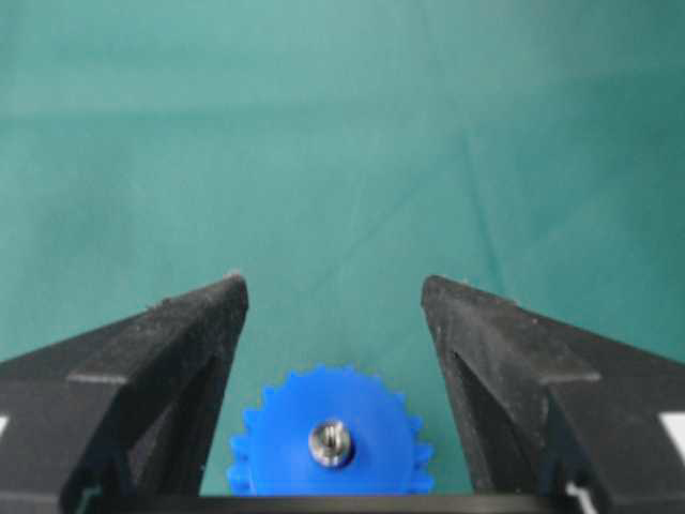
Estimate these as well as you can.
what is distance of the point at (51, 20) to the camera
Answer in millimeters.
348 millimeters
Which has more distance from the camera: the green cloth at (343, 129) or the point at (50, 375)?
The green cloth at (343, 129)
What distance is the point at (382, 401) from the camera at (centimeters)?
21.1 centimeters
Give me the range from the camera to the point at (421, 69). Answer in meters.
0.343 meters
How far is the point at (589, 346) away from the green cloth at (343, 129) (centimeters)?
24.0 centimeters
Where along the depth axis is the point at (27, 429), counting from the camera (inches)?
2.9 inches
